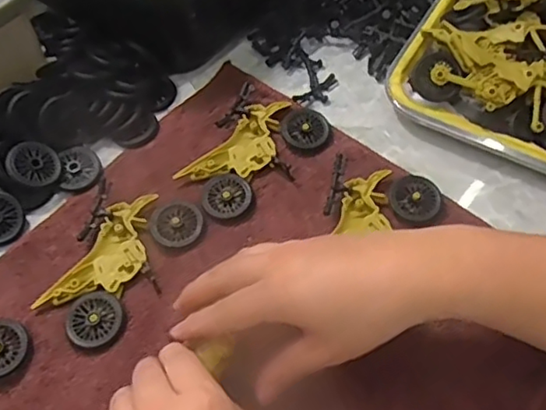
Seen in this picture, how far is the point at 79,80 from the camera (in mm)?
483

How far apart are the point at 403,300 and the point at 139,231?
20.5cm

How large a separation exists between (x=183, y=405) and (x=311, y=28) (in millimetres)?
363

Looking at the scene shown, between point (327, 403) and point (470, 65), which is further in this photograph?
point (470, 65)

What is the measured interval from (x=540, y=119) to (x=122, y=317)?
13.18 inches

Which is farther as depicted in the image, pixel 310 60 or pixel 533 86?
pixel 310 60

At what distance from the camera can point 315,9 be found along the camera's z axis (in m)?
0.535

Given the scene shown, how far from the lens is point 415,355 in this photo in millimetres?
375

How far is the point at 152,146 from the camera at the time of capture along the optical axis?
1.563 ft

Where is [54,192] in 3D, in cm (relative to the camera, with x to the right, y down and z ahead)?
(-16.5, -0.9, 46.2)

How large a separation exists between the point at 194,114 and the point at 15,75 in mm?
145

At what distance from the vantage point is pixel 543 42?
1.548ft

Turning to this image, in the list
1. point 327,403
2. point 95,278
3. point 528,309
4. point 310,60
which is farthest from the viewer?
point 310,60

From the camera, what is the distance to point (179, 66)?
52.6 cm

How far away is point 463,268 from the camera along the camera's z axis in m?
0.301

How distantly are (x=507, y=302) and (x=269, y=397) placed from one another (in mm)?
140

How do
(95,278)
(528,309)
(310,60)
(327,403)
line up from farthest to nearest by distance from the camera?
1. (310,60)
2. (95,278)
3. (327,403)
4. (528,309)

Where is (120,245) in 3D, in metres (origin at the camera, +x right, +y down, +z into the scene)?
(-0.106, 0.028, 0.423)

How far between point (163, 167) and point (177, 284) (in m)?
0.097

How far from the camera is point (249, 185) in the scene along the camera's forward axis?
1.471ft

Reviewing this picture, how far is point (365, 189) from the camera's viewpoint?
43.6 cm

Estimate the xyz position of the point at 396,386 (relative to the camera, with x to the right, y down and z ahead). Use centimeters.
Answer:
(7.5, 11.0, 36.6)
